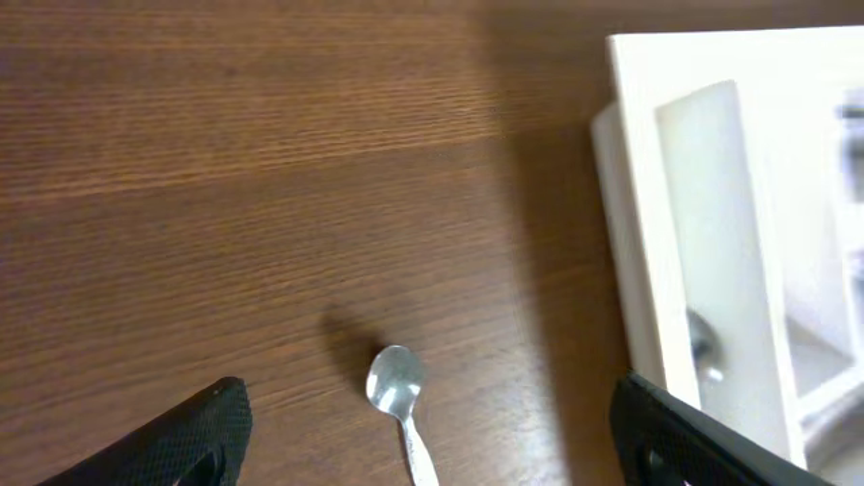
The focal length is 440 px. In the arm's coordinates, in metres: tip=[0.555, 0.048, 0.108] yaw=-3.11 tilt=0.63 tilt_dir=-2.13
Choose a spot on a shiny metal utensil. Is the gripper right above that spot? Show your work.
Shiny metal utensil: at (394, 380)
Spot straight below the gripper: (337, 328)
Gap right in the picture ≈ 0.026 m
Gap up in the picture ≈ -0.024 m
Picture right, in the arm's axes = (cos(yaw), sin(yaw)) = (cos(-3.11), sin(-3.11)) = (-1.000, -0.032)
Picture up, in the arm's axes = (-sin(yaw), cos(yaw)) = (0.032, -1.000)
Move = gap right × picture right + gap up × picture up = 0.026 × (-1.000, -0.032) + (-0.024) × (0.032, -1.000) = (-0.027, 0.023) m
New position = tip + move = (0.555, 0.048) + (-0.027, 0.023) = (0.528, 0.071) m
Distance to move = √((-0.027)² + 0.023²) = 0.035 m
Lined up (within 0.02 m)? 0.035 ≥ 0.02, so no
